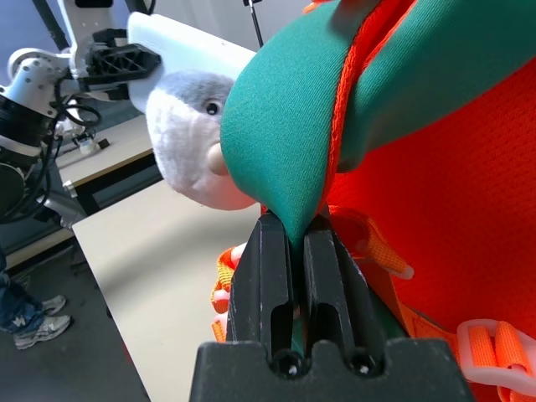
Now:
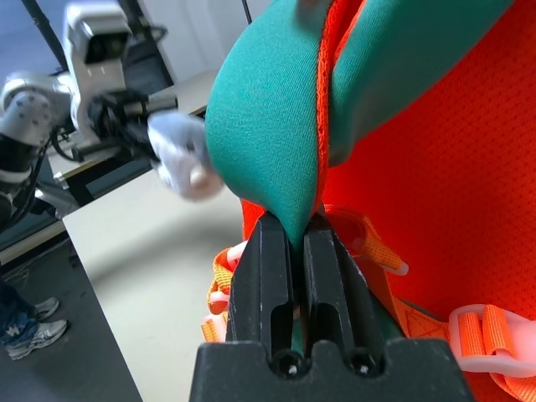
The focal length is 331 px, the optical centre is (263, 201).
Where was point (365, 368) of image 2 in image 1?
on the gripper
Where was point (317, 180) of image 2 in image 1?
moved
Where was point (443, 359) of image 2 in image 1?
on the gripper
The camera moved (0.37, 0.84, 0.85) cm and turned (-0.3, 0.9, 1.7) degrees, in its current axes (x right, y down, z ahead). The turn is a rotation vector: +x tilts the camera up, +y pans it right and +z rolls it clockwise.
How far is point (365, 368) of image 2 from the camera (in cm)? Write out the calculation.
Match in image 1: it moves with the camera, so can't triangulate
Depth by eye ≈ 6.5 cm
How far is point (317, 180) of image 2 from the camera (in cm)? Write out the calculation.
Match in image 1: it moved, so can't triangulate
Depth by eye ≈ 10.3 cm
